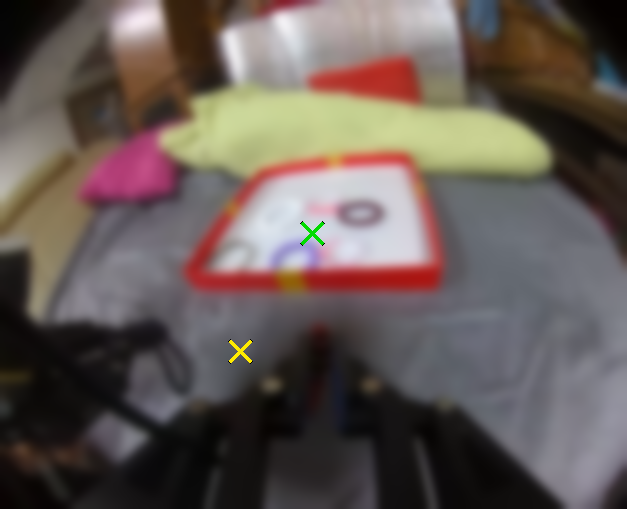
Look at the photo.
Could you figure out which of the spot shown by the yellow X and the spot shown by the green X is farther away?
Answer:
The spot shown by the green X.
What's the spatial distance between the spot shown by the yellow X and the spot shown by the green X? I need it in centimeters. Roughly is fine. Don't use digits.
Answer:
Fifteen centimetres.
